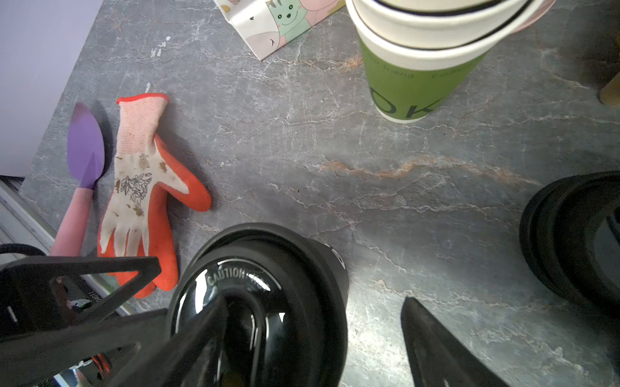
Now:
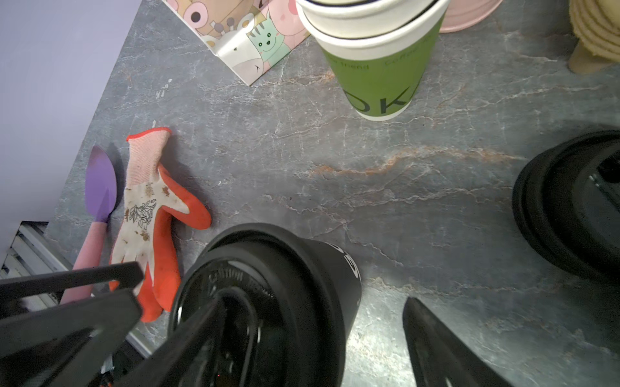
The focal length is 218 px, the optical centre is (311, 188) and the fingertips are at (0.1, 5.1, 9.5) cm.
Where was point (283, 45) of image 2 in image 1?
[304, 20]
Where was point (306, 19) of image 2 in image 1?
[356, 14]
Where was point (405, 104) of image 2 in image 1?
[431, 111]
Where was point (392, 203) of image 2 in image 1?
[403, 209]
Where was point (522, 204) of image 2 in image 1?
[531, 229]
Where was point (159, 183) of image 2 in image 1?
[155, 157]
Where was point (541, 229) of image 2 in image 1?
[545, 256]
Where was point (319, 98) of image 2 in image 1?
[337, 88]
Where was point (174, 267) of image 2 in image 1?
[169, 246]
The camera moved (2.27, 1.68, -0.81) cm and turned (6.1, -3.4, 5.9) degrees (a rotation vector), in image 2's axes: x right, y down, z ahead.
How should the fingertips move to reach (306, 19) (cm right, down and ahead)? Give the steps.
Same point in image 1: (356, 14)
Lens distortion: small
With the camera's turn undone = (356, 14) rotated by (-6.1, 3.4, -5.9) degrees = (350, 44)
Shift in x = 350 - 306 = 44 px
Pixels from centre = 350 - 311 = 39 px
Depth = (focal length * move right - pixels from centre * move ahead) / shift = (218 * 2.27 - 39 * (-0.81)) / 44 = (494.86 - (-31.59)) / 44 = 526.45 / 44 = 12.0 cm
Right of the camera ~ -0.3 cm
Down from the camera ~ -8.7 cm
Offset = (right, down, depth) - fingertips = (-0.3, -8.7, 12.0) - (0.1, 5.1, 9.5) = (-0.4, -13.8, 2.5) cm
Is that point where the fingertips would close? no
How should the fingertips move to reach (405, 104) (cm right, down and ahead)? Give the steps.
Same point in image 1: (431, 111)
Lens distortion: small
With the camera's turn undone = (431, 111) rotated by (-6.1, 3.4, -5.9) degrees = (436, 122)
Shift in x = 436 - 405 = 31 px
Pixels from centre = 436 - 311 = 125 px
Depth = (focal length * move right - pixels from centre * move ahead) / shift = (218 * 2.27 - 125 * (-0.81)) / 31 = (494.86 - (-101.25)) / 31 = 596.11 / 31 = 19.2 cm
Right of the camera ~ 8.3 cm
Down from the camera ~ -6.9 cm
Offset = (right, down, depth) - fingertips = (8.3, -6.9, 19.2) - (0.1, 5.1, 9.5) = (8.2, -12.0, 9.7) cm
Is that point where the fingertips would close? no
